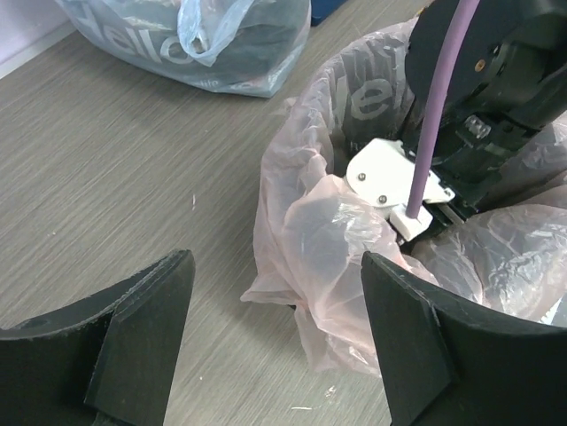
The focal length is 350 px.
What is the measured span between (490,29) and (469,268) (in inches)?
5.97

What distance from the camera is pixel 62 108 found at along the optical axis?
48.7 centimetres

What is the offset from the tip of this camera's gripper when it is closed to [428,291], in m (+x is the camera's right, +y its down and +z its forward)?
(0.044, 0.003, -0.052)

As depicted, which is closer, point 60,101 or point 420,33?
point 420,33

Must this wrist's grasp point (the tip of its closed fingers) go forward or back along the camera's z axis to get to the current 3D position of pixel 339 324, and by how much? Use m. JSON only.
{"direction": "forward", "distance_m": 0.071}

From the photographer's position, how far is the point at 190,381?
0.40 meters

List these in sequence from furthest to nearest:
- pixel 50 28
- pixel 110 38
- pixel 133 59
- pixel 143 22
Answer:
pixel 50 28 → pixel 133 59 → pixel 110 38 → pixel 143 22

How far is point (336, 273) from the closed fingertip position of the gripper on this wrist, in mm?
63

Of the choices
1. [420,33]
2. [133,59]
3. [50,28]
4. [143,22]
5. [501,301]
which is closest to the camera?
[420,33]

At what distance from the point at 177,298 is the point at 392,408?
81 mm

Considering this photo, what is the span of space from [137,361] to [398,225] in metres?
0.17

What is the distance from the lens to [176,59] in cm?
41.8

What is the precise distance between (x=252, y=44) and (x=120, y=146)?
0.750 ft

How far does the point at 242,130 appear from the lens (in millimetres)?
520

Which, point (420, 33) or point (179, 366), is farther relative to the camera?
point (179, 366)

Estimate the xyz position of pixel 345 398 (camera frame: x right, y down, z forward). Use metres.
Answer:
(0.075, 0.225, 0.424)

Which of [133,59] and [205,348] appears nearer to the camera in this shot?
[205,348]

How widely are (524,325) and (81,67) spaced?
2.017 feet

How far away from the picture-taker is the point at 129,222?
1.481 ft

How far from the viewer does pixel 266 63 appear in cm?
47.4

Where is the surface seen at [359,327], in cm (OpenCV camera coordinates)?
(4.6, 6.9, 21.5)

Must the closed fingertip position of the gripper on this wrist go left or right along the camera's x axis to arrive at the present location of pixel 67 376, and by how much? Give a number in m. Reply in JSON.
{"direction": "left", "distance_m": 0.035}

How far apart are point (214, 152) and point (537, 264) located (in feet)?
1.32

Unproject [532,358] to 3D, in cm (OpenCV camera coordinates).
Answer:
(3.6, 2.1, 4.9)

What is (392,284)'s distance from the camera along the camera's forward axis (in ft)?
0.35

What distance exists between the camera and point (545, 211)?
0.829ft

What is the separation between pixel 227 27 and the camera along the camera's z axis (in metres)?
0.37
